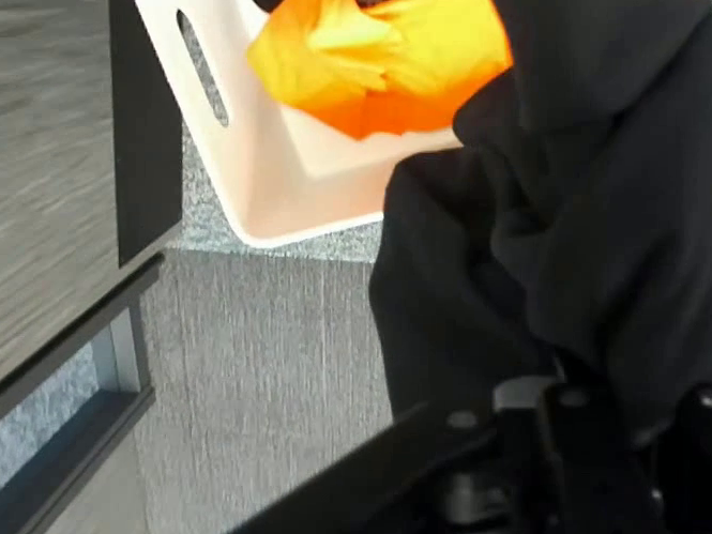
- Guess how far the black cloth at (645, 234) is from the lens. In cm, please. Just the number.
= 12.9
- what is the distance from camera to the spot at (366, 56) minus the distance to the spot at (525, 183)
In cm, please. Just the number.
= 46.7
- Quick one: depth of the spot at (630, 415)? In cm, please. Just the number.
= 12.6
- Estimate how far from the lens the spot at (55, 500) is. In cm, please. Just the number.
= 147.7
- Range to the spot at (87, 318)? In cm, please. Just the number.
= 132.8
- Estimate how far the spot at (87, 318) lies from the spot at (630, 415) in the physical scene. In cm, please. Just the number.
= 129.3
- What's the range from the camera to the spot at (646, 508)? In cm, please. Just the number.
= 9.0
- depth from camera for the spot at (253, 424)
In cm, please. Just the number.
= 184.0
